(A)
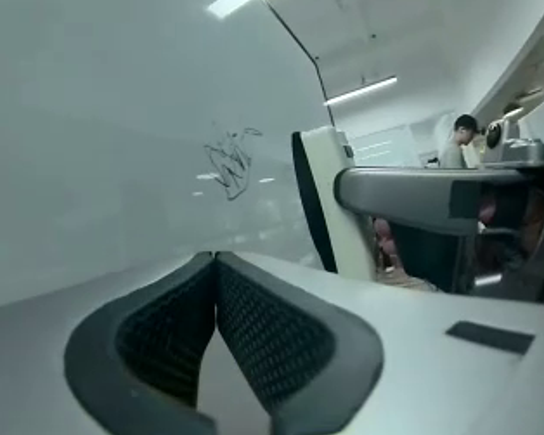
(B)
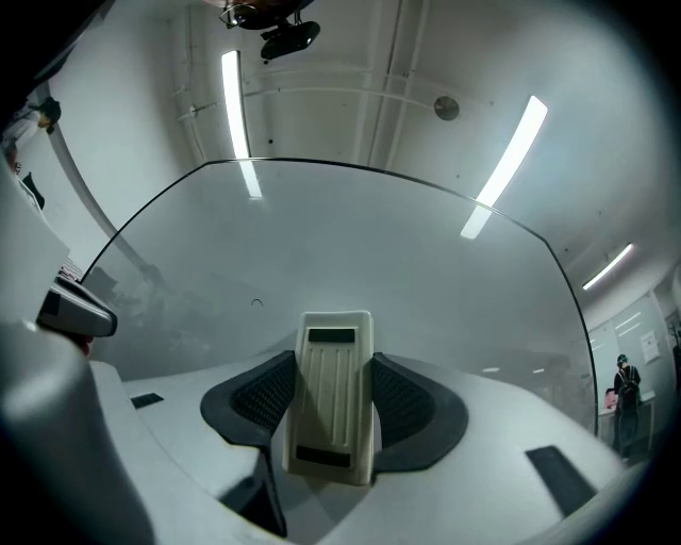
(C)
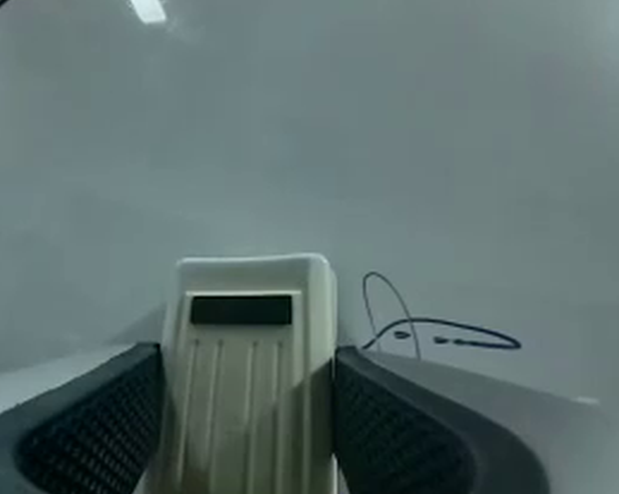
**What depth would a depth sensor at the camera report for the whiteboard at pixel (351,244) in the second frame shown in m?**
0.2

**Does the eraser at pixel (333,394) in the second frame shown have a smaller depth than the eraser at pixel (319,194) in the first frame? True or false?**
True.

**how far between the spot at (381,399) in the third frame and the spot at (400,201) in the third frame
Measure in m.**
0.1

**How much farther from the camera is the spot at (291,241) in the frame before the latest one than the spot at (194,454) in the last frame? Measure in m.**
0.1

